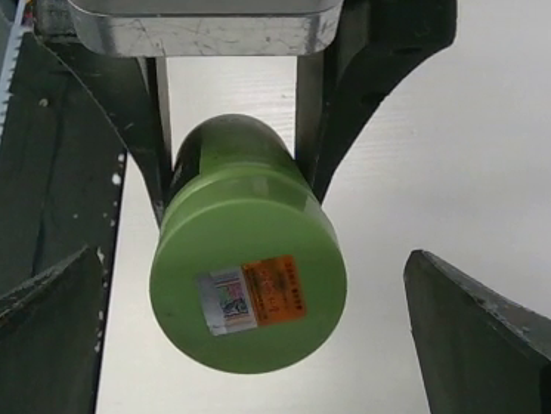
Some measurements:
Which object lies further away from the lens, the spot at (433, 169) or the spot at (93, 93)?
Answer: spot at (433, 169)
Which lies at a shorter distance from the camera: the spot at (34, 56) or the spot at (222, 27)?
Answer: spot at (222, 27)
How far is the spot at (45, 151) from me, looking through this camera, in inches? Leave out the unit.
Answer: 18.7
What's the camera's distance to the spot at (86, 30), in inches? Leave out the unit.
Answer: 3.5
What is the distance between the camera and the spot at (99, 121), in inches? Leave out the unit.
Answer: 18.8
